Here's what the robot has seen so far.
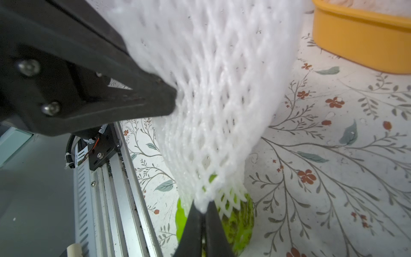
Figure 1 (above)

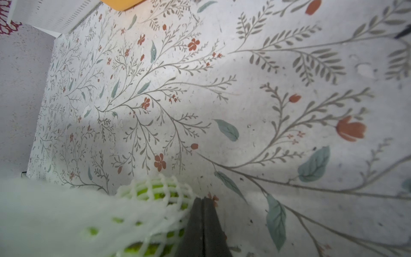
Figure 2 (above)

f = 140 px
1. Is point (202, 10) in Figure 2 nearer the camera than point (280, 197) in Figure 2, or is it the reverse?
Point (280, 197) in Figure 2.
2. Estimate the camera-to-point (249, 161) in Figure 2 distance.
109 mm.
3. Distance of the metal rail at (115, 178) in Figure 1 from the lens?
269 mm.
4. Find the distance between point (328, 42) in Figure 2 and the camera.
93 mm.
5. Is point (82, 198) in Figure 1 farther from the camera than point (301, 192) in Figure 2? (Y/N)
Y.
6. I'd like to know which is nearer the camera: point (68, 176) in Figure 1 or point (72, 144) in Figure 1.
Point (68, 176) in Figure 1.
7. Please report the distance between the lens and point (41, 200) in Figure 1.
328 mm.
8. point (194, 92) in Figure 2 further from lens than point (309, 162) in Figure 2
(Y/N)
Y.
